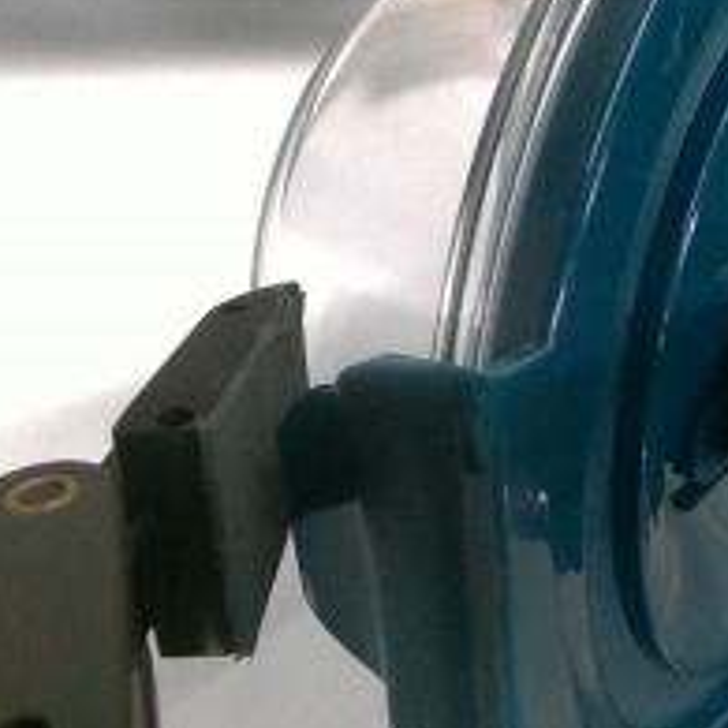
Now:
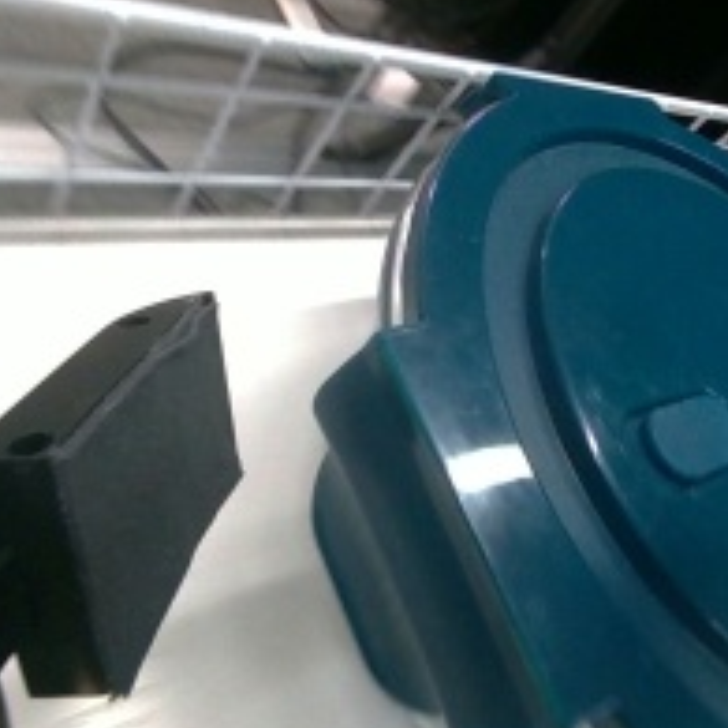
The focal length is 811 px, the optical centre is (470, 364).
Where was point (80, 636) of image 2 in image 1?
on the gripper
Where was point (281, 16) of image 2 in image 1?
out of view
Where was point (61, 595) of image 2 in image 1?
on the gripper
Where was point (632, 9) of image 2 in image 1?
out of view
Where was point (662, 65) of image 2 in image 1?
out of view
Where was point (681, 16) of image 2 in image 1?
out of view
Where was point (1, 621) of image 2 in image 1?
on the gripper
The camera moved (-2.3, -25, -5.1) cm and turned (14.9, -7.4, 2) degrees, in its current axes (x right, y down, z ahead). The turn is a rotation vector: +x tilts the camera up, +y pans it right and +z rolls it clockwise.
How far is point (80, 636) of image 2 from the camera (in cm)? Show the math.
Same point in image 1: it moves with the camera, so can't triangulate
Depth ≈ 6.7 cm
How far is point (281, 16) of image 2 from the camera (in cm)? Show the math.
Same point in image 1: out of view, so can't triangulate
Depth ≈ 158.9 cm
